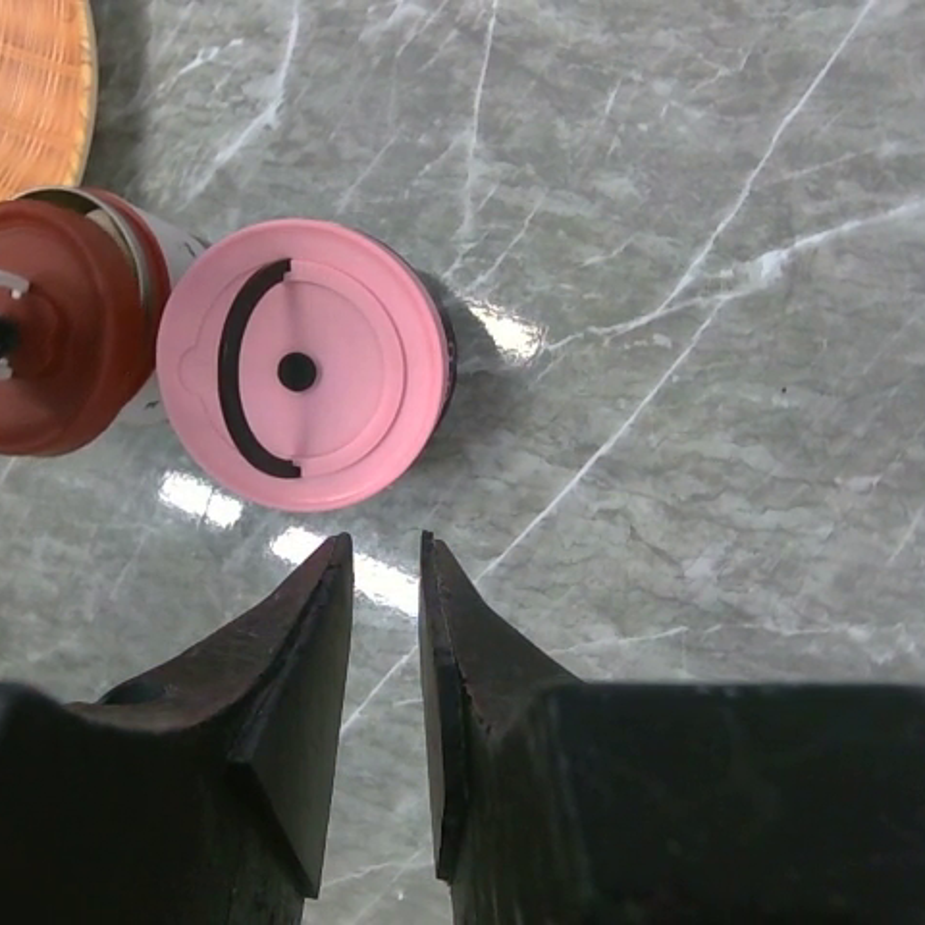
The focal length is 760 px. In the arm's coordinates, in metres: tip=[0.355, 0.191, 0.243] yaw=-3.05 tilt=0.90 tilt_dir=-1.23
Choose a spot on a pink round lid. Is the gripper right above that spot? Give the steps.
Pink round lid: pixel (299, 367)
Spot straight below the gripper: (549, 491)
Error right in the picture: about -0.090 m
Error up in the picture: about 0.054 m
Picture right, in the arm's axes = (cos(yaw), sin(yaw)) = (cos(-3.05), sin(-3.05)) = (-0.996, -0.091)
Picture up, in the arm's axes = (-sin(yaw), cos(yaw)) = (0.091, -0.996)
Move = error right * picture right + error up * picture up = -0.090 * (-0.996, -0.091) + 0.054 * (0.091, -0.996) = (0.095, -0.046) m
Goal = tip + move = (0.355, 0.191) + (0.095, -0.046) = (0.450, 0.145) m
Length of the move = sqrt(0.095^2 + (-0.046)^2) = 0.106 m
Lined up (within 0.02 m)? 0.106 >= 0.02, so no
